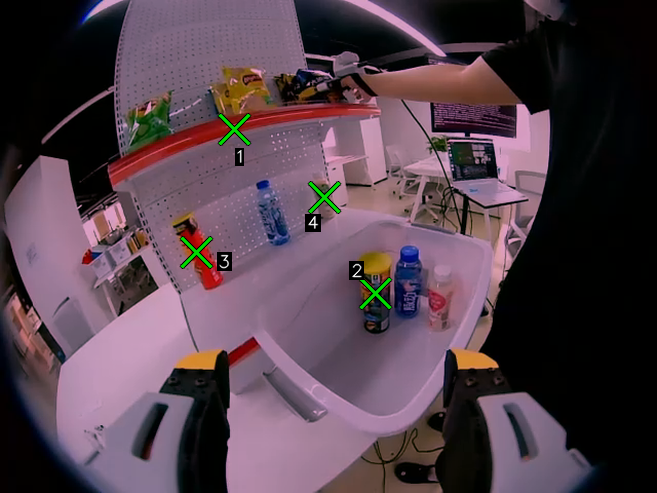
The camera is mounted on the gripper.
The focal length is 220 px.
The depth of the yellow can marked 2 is 17.2 inches.
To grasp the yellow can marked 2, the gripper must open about 2.3 inches.
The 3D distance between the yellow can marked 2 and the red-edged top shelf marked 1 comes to 16.5 inches.
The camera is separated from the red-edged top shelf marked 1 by 12.1 inches.
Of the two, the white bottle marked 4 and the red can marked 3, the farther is the white bottle.
